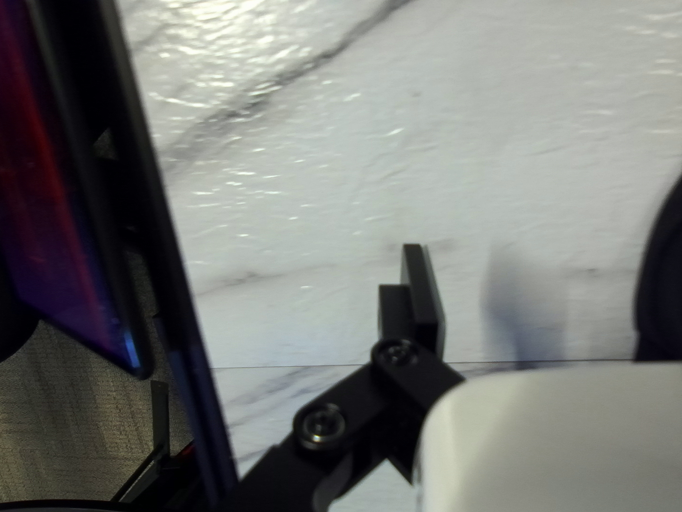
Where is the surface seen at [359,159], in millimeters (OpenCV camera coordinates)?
(8, -39, 203)

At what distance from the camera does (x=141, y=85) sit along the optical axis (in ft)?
0.702

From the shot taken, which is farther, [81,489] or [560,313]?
[81,489]

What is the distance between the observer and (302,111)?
202 millimetres

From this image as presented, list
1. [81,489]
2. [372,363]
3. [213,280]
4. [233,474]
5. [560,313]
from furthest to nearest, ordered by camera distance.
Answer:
[81,489] > [233,474] > [213,280] > [560,313] > [372,363]

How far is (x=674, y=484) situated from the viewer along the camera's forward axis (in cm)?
5.9

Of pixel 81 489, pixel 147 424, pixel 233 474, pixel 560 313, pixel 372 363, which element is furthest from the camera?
pixel 81 489

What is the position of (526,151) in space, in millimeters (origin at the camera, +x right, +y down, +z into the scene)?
(71, -40, 188)

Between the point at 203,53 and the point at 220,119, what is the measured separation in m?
0.026

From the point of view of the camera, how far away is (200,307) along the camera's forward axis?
0.242 m

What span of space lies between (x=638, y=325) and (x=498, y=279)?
57 mm

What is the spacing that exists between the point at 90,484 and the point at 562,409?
1893 millimetres

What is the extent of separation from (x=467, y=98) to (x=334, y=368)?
0.133 meters

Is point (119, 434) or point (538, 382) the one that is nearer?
point (538, 382)

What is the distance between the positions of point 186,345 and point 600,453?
0.221 m

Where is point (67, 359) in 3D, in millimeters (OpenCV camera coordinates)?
(-789, 300, 1478)

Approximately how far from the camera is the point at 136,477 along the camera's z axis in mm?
1417

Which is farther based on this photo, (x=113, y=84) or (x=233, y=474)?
(x=233, y=474)

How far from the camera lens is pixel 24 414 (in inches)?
62.46

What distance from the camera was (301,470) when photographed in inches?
3.47

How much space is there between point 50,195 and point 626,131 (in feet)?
0.856

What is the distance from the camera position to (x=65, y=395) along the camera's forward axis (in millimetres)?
1524

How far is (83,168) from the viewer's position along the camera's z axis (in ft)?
0.724
